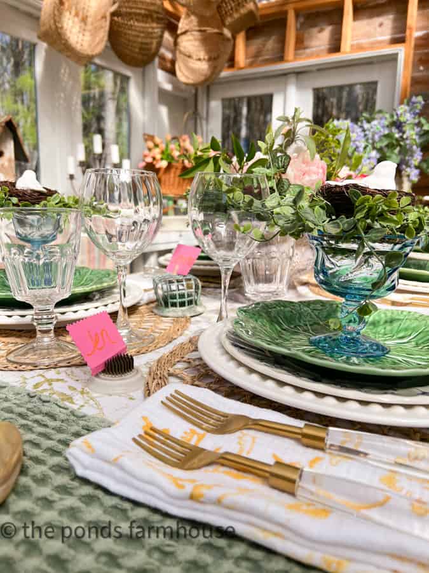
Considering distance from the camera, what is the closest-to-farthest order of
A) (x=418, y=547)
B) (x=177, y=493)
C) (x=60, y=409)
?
1. (x=418, y=547)
2. (x=177, y=493)
3. (x=60, y=409)

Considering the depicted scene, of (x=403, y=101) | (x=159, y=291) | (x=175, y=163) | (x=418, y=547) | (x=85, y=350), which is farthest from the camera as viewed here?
(x=403, y=101)

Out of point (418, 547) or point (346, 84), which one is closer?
point (418, 547)

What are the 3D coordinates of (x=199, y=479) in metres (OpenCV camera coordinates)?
(-0.01, 0.13, 0.30)

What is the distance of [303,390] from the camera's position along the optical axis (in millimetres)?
420

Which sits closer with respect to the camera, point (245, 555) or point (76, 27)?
point (245, 555)

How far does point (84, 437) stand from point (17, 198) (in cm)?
56

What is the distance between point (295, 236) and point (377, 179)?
125 millimetres

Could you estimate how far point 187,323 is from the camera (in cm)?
76

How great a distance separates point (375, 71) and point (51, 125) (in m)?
2.32

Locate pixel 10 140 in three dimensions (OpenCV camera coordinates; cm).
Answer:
(-101, -72, 213)

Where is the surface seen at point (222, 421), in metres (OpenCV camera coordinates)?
(0.01, 0.12, 0.37)

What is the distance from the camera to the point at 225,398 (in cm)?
41

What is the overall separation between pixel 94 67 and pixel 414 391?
3.05m

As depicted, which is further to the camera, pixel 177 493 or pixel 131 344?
pixel 131 344

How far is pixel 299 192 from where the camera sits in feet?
1.56

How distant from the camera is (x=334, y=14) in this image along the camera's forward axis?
318 centimetres

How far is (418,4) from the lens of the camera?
2898 mm

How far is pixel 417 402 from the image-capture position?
15.2 inches

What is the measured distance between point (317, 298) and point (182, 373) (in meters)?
0.48

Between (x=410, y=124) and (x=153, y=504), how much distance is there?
10.1 feet

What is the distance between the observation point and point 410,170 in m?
2.87

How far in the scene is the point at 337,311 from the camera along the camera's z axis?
2.13 ft
